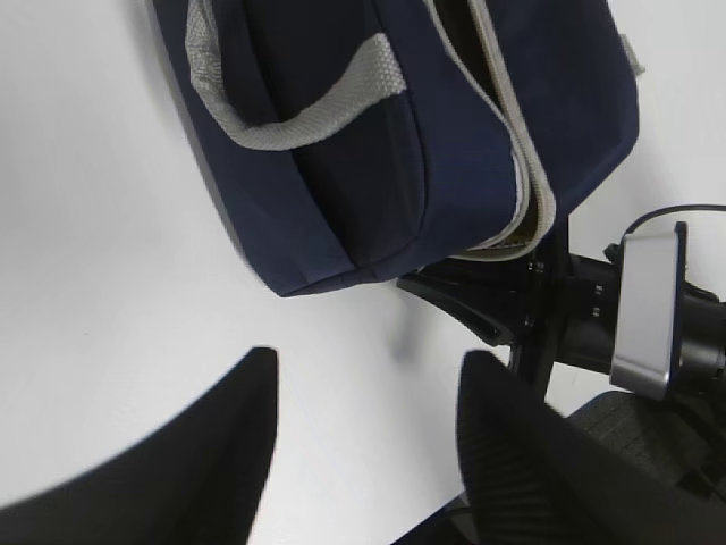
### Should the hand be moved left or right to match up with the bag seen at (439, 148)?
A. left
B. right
B

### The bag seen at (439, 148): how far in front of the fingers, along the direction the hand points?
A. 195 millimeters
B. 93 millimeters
B

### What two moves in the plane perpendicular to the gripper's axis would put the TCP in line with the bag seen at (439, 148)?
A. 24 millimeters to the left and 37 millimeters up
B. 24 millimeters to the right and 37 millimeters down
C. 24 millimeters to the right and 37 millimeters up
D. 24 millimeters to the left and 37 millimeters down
C

